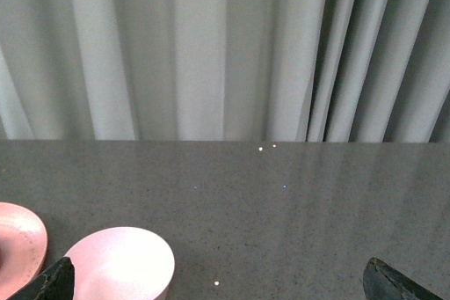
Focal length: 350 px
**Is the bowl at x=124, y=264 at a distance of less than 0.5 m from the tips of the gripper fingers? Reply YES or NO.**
YES.

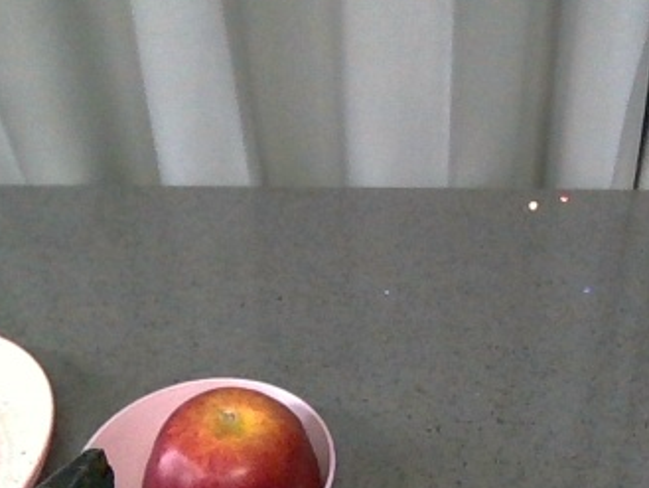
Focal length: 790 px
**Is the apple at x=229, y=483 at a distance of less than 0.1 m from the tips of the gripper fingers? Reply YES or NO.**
NO.

